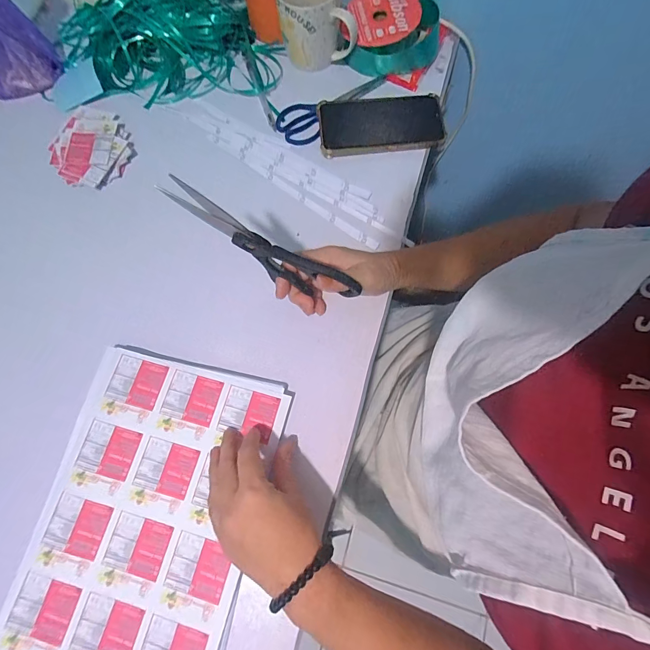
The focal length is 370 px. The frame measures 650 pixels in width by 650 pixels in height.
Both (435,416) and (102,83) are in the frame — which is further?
(102,83)

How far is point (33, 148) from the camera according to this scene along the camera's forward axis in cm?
54.1

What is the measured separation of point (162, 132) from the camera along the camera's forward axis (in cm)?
52.5

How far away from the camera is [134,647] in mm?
339

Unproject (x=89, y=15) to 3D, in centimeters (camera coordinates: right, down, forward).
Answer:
(-35.9, -47.1, 55.8)

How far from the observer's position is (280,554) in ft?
0.958

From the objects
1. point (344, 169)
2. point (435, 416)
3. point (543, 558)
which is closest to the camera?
point (543, 558)

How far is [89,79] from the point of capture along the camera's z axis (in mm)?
540

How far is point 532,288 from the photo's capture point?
0.842 feet

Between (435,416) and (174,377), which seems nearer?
(435,416)

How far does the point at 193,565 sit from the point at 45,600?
14.4 centimetres

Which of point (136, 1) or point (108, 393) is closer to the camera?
point (108, 393)

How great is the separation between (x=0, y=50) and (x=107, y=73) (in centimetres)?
13.9

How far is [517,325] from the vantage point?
0.253m

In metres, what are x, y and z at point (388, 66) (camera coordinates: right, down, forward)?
(0.090, -0.369, 0.524)

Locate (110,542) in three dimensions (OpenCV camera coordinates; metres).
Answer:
(-0.213, 0.216, 0.365)

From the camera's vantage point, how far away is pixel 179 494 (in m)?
0.374

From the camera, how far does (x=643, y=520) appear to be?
0.180 meters

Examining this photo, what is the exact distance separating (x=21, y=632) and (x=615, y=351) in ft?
1.801

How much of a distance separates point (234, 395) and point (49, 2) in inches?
29.46

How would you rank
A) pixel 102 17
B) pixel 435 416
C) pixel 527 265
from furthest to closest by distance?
pixel 102 17 → pixel 435 416 → pixel 527 265

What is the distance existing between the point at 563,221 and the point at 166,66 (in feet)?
1.931

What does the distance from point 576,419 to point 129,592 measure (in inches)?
16.37
